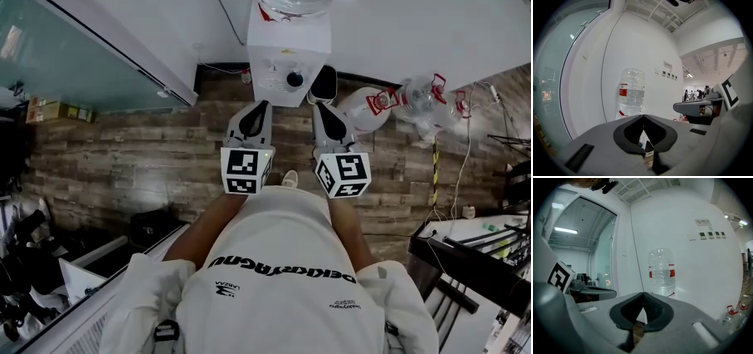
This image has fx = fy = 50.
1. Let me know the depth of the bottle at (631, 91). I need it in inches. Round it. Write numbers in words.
Seventeen inches.
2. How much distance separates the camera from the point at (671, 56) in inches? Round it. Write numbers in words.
Forty-two inches.
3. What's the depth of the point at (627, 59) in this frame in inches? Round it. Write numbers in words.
Twenty-five inches.
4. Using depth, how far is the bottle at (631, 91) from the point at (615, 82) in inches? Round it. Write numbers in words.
Twelve inches.
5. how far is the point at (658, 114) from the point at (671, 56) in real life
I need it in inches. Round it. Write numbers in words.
Fifty-two inches.
